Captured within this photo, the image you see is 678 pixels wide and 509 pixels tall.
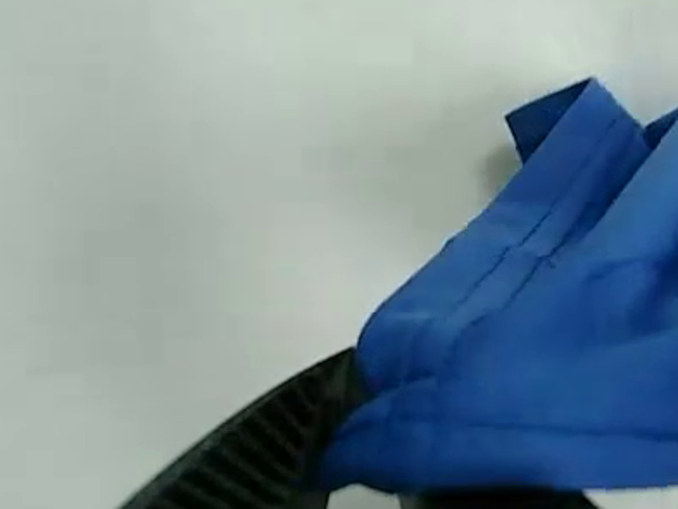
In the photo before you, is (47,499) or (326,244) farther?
(47,499)

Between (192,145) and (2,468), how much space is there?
18.6 cm

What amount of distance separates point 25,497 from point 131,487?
6.3cm

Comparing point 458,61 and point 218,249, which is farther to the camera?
point 218,249

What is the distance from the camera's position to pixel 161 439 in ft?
1.16

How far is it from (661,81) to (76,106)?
0.825ft

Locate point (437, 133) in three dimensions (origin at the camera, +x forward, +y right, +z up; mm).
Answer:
(294, 37, 46)

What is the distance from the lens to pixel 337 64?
1.020 feet

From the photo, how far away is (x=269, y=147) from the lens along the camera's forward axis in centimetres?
32.5

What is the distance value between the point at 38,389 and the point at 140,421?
0.06 meters

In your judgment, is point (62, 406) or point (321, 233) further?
point (62, 406)

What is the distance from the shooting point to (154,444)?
0.35 metres

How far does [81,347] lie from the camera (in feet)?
1.21

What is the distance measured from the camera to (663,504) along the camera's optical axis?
26.4 cm

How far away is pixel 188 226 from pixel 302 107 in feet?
0.24

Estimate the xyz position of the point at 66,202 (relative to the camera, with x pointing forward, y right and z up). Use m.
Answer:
(0.370, -0.123, 0.024)

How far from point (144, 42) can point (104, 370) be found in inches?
5.77

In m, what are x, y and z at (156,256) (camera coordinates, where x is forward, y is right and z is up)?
(0.350, -0.079, -0.001)

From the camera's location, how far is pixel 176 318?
0.35m

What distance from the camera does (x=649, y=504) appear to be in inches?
10.46

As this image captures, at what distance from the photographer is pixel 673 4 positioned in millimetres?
258
